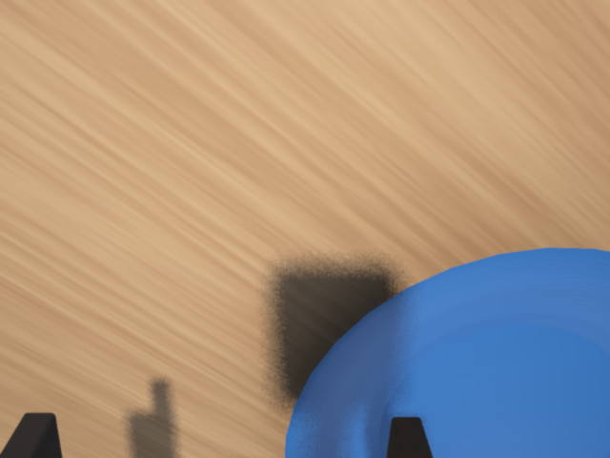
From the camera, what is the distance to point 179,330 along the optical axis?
0.221 meters

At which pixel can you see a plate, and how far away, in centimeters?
[473, 364], 22.9 centimeters

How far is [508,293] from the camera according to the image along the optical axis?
0.206 m

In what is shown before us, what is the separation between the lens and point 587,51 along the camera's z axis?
18.2 centimetres

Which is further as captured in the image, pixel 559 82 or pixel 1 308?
pixel 1 308

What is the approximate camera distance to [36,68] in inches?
6.97

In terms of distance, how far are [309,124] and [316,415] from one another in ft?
0.373

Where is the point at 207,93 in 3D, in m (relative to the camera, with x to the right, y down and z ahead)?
(-0.032, -0.044, 0.183)

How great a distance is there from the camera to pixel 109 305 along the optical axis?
8.45 inches

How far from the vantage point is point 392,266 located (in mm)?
213

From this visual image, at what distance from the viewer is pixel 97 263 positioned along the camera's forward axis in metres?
0.207

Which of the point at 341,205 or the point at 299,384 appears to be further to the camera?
the point at 299,384

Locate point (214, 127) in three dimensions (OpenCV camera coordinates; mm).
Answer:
(-30, -34, 187)

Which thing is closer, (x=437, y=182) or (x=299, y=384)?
(x=437, y=182)

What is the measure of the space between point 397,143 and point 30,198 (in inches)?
5.05

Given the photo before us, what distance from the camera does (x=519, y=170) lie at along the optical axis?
7.81 inches

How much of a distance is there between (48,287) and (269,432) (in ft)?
0.362

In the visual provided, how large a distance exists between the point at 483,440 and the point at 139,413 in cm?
14.9
